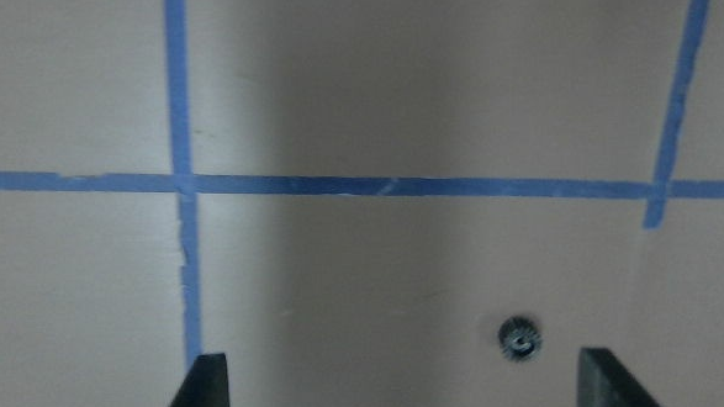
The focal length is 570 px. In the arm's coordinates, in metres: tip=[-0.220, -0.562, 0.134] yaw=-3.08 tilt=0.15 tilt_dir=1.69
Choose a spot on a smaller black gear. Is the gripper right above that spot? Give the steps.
Smaller black gear: pixel (519, 337)
Spot straight below the gripper: (377, 199)
Error right in the image ~ 0.077 m
Error up in the image ~ -0.083 m
Image right, in the arm's axes = (cos(yaw), sin(yaw)) = (cos(-3.08), sin(-3.08)) = (-0.998, -0.062)
Image up, in the arm's axes = (-sin(yaw), cos(yaw)) = (0.062, -0.998)
Move = error right * image right + error up * image up = 0.077 * (-0.998, -0.062) + (-0.083) * (0.062, -0.998) = (-0.082, 0.078) m
Goal = tip + move = (-0.220, -0.562) + (-0.082, 0.078) = (-0.302, -0.484) m
Length of the move = sqrt((-0.082)**2 + 0.078**2) = 0.113 m
Lined up (within 0.02 m)? 0.113 >= 0.02, so no
